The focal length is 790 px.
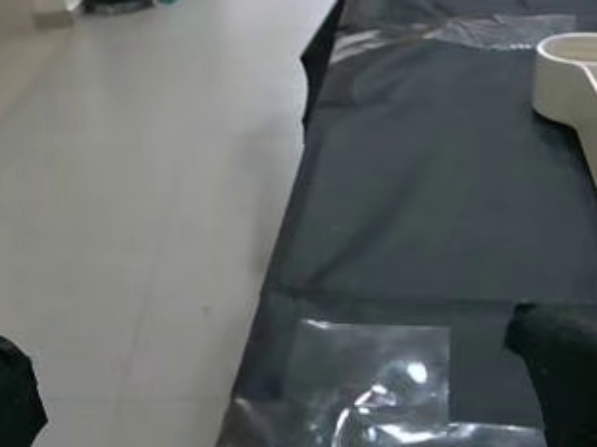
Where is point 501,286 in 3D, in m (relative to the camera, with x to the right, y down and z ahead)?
(0.082, 0.026, 0.324)

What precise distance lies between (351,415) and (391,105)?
0.889ft

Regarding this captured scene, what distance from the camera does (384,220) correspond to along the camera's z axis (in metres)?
0.375

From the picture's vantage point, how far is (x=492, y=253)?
34.5 cm

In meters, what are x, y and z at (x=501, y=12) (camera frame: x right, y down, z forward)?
(0.162, -0.169, 0.654)

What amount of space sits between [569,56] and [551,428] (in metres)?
0.432

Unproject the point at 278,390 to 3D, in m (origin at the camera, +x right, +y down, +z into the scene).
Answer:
(-0.007, 0.060, 0.277)

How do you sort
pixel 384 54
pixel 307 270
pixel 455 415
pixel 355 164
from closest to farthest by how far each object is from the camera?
pixel 455 415, pixel 307 270, pixel 355 164, pixel 384 54

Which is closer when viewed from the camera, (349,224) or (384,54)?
(349,224)

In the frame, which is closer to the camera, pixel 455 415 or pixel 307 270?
pixel 455 415

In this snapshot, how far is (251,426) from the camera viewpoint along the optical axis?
26.2 centimetres

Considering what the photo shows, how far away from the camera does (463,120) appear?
0.465m

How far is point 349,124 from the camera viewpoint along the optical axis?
0.479 metres

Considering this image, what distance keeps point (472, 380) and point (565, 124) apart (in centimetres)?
22.8

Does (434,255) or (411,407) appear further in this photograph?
(434,255)

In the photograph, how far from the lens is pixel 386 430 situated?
0.257 m

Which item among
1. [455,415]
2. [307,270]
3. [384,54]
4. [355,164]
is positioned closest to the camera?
[455,415]

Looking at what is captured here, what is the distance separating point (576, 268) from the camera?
333mm

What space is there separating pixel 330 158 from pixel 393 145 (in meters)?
0.036

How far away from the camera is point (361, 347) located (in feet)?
0.967

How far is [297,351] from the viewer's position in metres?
0.296

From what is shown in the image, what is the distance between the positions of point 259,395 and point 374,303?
2.69 inches

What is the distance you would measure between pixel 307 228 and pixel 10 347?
0.288 meters
